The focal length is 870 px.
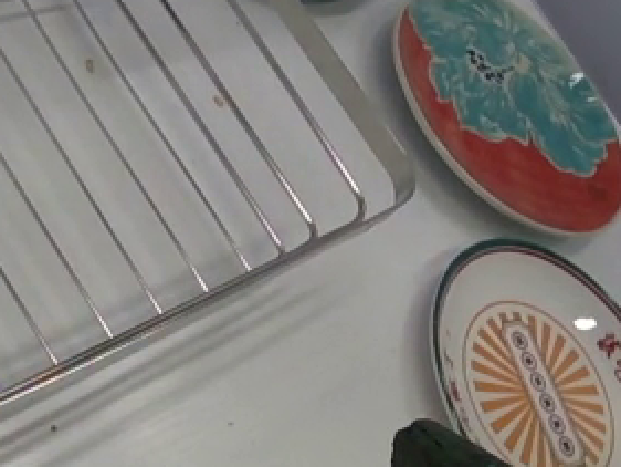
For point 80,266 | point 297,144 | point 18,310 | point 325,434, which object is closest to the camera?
point 18,310

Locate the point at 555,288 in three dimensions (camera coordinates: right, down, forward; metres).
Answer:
(0.160, 0.038, 0.596)

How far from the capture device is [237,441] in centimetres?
41.4

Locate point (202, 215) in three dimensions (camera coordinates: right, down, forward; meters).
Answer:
(-0.059, -0.009, 0.472)

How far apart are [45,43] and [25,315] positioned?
0.166 metres

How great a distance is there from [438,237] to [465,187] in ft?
0.192

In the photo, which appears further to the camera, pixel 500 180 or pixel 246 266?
pixel 500 180

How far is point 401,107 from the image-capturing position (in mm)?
618

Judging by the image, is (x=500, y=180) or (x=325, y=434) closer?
(x=325, y=434)

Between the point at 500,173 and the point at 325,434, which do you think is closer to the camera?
the point at 325,434

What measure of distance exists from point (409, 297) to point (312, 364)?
0.094 meters

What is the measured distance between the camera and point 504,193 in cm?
61.1

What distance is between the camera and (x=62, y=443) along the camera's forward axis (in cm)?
36.2

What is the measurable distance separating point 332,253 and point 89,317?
0.540 ft

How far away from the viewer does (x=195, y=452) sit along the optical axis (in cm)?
39.7

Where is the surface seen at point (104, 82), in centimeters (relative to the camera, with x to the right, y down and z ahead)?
(-11.4, -8.3, 48.0)

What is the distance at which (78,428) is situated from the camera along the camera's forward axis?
370mm

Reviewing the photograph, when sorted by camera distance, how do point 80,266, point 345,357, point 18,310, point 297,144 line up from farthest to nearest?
point 297,144 > point 345,357 > point 80,266 > point 18,310

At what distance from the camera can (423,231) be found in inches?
22.37

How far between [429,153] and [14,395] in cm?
35.5

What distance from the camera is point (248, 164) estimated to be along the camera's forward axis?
0.511 meters

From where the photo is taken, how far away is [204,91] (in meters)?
0.520

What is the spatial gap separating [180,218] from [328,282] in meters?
0.095
